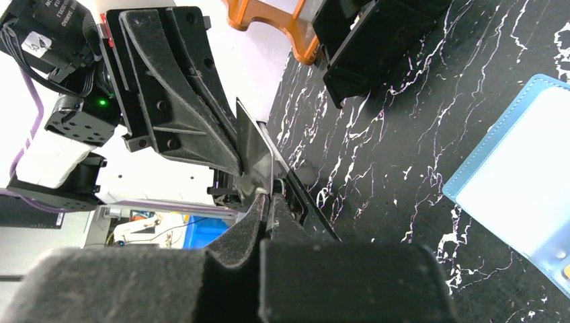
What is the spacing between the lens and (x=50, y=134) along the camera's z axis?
12.58 inches

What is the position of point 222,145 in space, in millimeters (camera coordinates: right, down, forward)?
(-40, -12, 186)

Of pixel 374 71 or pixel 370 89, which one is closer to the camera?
pixel 374 71

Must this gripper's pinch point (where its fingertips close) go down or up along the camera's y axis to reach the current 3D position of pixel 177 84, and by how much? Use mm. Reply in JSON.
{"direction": "up", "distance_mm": 69}

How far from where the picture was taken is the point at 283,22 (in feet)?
2.00

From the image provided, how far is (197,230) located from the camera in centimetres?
90.1

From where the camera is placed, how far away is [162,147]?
21.6 cm

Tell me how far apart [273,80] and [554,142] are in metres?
0.68

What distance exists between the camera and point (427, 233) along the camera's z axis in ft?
0.90

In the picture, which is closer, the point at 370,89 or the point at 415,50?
the point at 415,50

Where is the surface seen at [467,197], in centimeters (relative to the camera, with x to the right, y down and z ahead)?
(13.4, 2.4, 21.3)

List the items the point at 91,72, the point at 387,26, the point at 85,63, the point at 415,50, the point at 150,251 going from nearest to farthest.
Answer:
the point at 150,251
the point at 85,63
the point at 91,72
the point at 387,26
the point at 415,50

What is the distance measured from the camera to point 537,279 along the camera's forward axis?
0.19 metres

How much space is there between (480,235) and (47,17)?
0.37 meters

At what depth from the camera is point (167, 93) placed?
0.680ft

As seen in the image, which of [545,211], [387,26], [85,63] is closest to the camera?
[545,211]

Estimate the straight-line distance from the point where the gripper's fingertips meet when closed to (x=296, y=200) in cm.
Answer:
38.5

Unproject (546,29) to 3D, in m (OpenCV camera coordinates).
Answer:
(0.193, -0.100, 0.214)

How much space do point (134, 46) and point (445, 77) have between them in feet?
0.91

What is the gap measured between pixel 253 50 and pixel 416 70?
509 mm

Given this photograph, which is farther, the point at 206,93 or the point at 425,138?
the point at 425,138

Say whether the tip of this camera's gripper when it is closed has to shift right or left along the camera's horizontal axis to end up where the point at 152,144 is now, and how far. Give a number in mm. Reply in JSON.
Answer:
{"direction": "left", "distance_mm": 94}

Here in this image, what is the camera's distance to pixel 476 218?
208 millimetres

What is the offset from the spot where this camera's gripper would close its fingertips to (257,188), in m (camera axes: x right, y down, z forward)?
(-0.009, -0.003, 0.027)

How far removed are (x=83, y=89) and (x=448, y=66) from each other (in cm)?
35.6

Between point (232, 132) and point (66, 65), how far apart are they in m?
0.17

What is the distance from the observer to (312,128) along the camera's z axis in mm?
535
